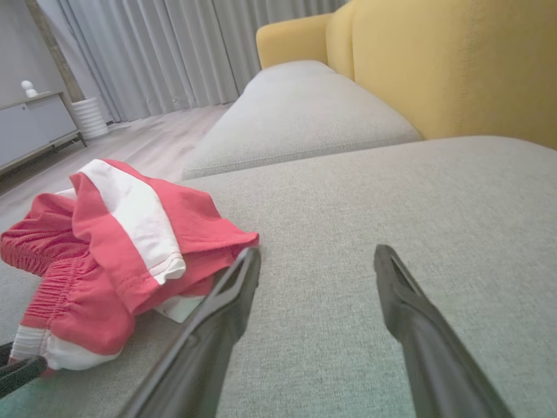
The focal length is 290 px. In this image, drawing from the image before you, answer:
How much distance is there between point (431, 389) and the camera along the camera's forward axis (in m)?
0.06

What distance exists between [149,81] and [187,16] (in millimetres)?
856

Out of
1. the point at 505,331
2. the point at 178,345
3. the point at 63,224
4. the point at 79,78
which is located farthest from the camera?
the point at 79,78

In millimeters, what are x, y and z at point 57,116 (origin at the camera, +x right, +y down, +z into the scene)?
(-1858, -775, 2651)

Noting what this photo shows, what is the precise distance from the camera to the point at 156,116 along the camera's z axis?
374.0 centimetres

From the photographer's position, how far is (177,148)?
2.22m

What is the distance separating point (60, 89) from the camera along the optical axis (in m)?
3.10

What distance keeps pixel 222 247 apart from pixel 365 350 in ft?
0.41

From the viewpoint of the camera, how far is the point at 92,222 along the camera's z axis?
22.4 cm

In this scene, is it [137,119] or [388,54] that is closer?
[388,54]

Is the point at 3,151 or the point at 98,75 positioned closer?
the point at 3,151

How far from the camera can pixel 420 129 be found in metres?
0.66

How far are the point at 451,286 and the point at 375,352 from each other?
7.3cm

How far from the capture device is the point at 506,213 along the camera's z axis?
0.23 m

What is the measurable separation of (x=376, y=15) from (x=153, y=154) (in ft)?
5.71

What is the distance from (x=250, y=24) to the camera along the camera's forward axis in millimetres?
3352

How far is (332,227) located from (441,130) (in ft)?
1.56

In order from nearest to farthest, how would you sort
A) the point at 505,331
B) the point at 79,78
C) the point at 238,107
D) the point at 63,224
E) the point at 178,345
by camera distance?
the point at 178,345 → the point at 505,331 → the point at 63,224 → the point at 238,107 → the point at 79,78

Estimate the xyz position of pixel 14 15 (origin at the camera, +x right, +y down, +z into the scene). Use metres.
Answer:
(-2.299, -1.686, 2.730)

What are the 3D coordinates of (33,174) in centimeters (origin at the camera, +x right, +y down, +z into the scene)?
(-188.1, -26.1, 240.2)

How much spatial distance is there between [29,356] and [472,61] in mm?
674

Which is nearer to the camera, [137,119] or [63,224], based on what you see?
[63,224]

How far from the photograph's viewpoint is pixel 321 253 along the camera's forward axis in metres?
0.23
